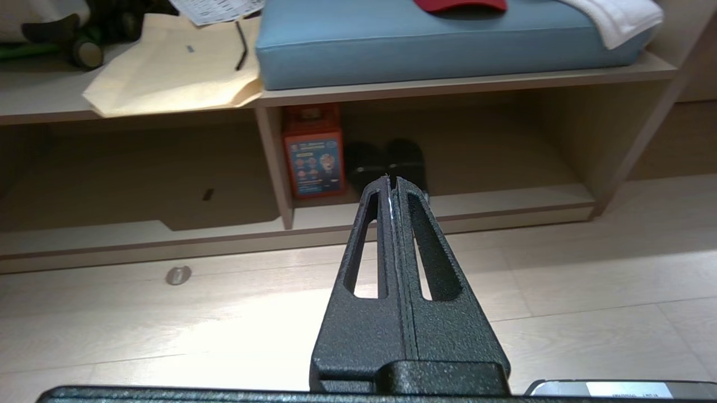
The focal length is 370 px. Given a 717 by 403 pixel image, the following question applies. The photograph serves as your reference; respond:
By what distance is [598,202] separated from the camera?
0.935 meters

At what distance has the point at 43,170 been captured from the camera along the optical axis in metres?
1.062

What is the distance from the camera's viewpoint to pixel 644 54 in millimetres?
727

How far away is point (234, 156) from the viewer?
1087 millimetres

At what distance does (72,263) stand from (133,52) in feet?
1.754

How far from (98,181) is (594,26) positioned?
4.079 ft

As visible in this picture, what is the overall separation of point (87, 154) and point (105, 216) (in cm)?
30.6

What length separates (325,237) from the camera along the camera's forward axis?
36.32 inches

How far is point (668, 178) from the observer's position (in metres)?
1.084

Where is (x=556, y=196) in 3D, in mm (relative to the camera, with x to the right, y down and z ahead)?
(514, -24, 947)

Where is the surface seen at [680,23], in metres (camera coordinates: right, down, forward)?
(0.602, -0.342, 0.680)

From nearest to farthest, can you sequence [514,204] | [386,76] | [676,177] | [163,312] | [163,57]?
[386,76] < [163,57] < [163,312] < [514,204] < [676,177]

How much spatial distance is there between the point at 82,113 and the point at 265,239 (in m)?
0.443

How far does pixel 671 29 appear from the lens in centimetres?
69.8

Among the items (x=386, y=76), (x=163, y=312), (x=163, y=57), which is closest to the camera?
(x=386, y=76)

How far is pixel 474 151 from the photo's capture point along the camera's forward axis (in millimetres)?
1078

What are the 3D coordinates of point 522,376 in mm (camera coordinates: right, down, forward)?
(320, 333, 708)

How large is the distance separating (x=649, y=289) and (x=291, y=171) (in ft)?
2.897

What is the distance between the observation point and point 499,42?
2.129 ft

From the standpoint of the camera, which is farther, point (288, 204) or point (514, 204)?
point (514, 204)

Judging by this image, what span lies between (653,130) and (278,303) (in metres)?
0.904

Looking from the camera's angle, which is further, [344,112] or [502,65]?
[344,112]

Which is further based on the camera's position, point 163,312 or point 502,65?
point 163,312
